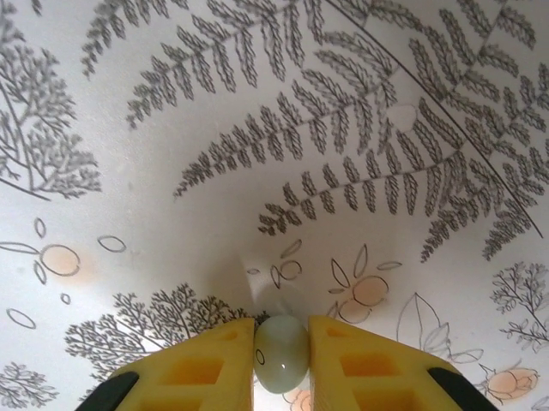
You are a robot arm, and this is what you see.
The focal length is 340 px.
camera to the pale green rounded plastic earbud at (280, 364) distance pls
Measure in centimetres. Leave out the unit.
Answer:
8.4
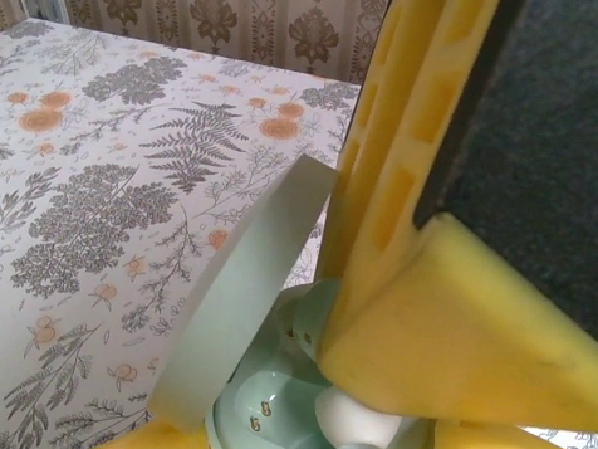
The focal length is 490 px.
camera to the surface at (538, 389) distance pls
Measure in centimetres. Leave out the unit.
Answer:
4.8
